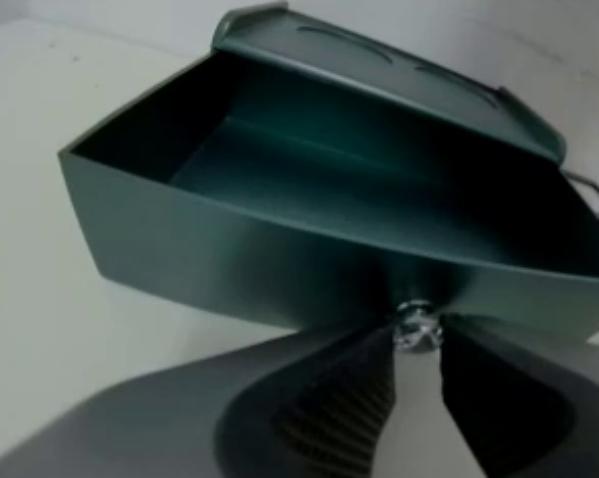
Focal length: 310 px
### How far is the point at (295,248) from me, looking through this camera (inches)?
4.5 inches

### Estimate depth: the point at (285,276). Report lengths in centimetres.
12.4 centimetres

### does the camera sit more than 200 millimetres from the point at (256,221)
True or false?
false

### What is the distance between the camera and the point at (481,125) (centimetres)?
16.2 centimetres

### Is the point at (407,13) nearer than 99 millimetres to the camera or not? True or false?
false

